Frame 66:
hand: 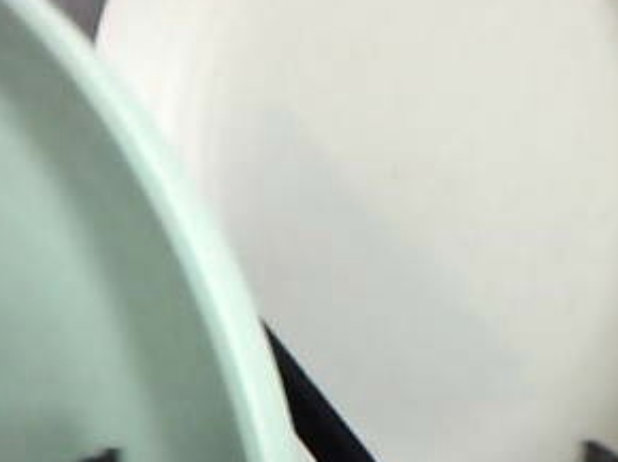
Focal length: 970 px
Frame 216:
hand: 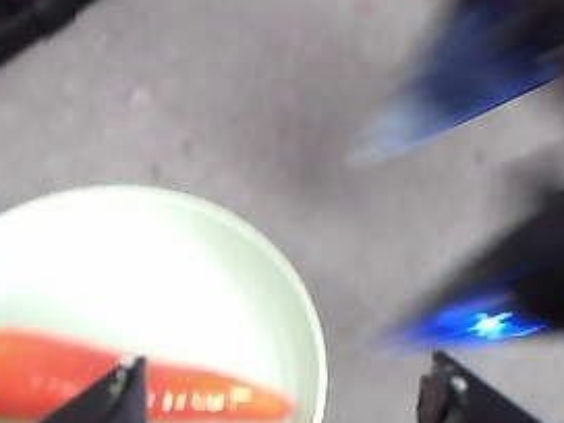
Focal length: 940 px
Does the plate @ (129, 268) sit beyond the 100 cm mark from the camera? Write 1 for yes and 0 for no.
0
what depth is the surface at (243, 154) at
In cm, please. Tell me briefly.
51.9 cm.
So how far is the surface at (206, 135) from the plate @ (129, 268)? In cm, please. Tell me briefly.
Straight line: 9.5 cm.
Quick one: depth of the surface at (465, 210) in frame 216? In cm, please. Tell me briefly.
About 50.5 cm.
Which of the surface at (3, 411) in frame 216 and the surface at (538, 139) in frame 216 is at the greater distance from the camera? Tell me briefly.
The surface at (538, 139) in frame 216 is further away.
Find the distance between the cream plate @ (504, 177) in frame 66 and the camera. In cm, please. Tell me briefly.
I'd estimate 23.6 cm.
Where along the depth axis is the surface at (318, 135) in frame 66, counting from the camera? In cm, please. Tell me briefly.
I'd say 26.1 cm.
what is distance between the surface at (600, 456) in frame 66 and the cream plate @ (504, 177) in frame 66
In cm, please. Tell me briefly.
They're about 11.9 cm apart.
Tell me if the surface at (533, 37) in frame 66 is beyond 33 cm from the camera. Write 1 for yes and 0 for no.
0
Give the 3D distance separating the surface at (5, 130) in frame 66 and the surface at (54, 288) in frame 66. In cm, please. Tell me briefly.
It comes to 2.5 cm.
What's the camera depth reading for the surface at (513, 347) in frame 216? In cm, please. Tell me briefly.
Depth: 46.1 cm.
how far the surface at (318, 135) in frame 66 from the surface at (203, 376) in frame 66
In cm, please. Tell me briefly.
It comes to 14.1 cm.
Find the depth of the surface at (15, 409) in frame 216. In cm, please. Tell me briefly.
That's 41.6 cm.
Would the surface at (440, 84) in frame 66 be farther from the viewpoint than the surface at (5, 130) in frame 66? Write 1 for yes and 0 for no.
1
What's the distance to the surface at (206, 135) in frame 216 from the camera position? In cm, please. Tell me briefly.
About 52.6 cm from the camera.
